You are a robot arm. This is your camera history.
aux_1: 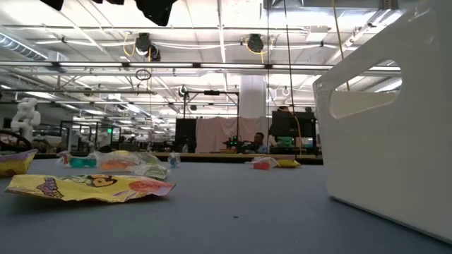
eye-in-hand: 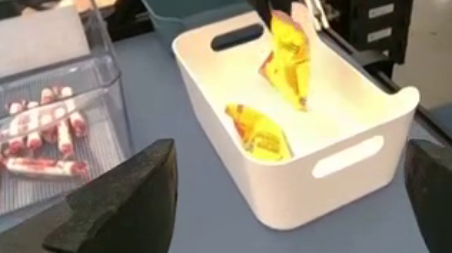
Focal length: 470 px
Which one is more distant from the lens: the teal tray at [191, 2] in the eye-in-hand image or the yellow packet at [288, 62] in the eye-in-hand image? the teal tray
